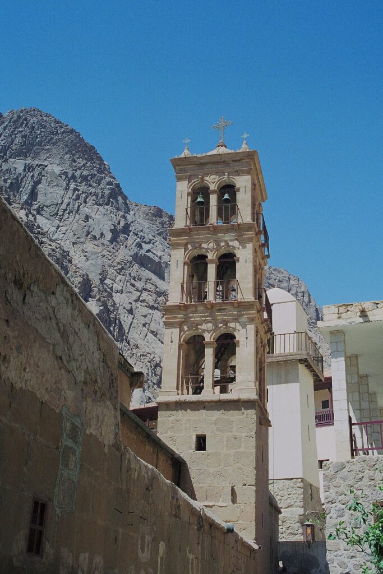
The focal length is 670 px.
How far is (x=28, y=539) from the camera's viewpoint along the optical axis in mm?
3682

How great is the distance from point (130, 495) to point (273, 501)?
18019mm

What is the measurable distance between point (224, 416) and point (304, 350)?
417 inches

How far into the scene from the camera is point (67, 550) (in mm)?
4152

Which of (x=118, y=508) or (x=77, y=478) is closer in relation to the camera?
(x=77, y=478)

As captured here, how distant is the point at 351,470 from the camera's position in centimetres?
1435

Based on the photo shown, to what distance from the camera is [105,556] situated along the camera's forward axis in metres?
4.85

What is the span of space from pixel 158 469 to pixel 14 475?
14065 millimetres

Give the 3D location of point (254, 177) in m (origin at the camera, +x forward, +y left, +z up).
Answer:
(23.91, -2.27, 3.91)

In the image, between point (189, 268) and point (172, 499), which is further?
point (189, 268)

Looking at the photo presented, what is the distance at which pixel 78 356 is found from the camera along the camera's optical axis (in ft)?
15.2

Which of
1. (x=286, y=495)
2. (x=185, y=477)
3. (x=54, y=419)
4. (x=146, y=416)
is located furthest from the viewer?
(x=146, y=416)

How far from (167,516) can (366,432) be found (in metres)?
10.2

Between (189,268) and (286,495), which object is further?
(286,495)

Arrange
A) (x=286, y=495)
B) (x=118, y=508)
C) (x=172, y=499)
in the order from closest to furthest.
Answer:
1. (x=118, y=508)
2. (x=172, y=499)
3. (x=286, y=495)

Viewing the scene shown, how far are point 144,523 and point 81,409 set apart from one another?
6.38 ft

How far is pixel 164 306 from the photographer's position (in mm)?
21312

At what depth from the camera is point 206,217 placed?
2352 cm

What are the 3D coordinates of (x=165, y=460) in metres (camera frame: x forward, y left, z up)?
(17.97, 0.71, -4.67)

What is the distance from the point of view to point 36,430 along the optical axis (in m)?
3.86

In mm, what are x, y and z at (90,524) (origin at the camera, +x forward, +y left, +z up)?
(4562, 690, -1624)

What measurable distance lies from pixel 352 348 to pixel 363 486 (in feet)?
12.7

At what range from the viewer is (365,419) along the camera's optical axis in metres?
16.8
